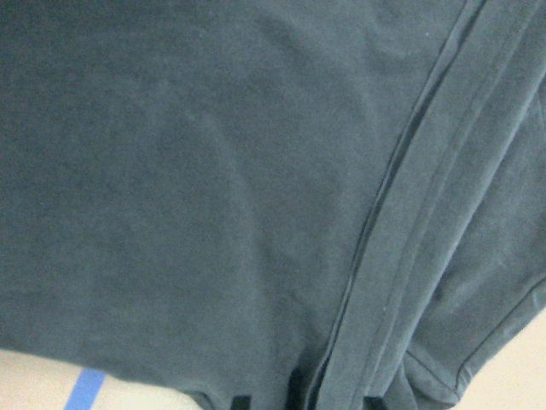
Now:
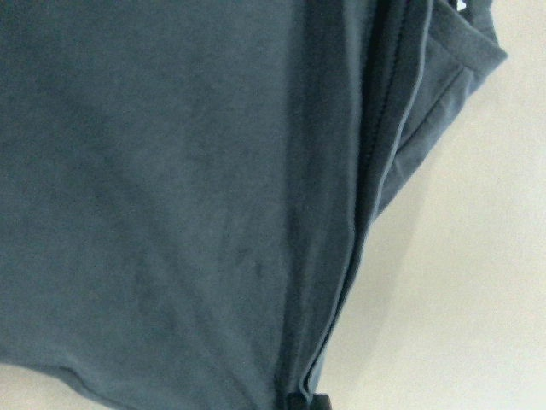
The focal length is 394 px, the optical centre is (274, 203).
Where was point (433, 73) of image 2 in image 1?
out of view
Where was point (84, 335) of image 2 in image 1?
out of view
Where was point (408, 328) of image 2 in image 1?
out of view
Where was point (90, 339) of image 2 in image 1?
out of view
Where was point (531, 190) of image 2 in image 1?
out of view
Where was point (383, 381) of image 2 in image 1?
out of view
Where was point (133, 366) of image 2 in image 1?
out of view
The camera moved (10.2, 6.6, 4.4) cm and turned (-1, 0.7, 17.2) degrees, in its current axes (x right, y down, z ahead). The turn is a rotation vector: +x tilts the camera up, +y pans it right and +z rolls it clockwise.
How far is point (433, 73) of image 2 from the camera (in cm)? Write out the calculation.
Same point in image 1: out of view, so can't triangulate
Estimated depth ≈ 16.9 cm
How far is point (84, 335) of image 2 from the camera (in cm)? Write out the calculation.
Same point in image 1: out of view, so can't triangulate
Estimated depth ≈ 14.1 cm
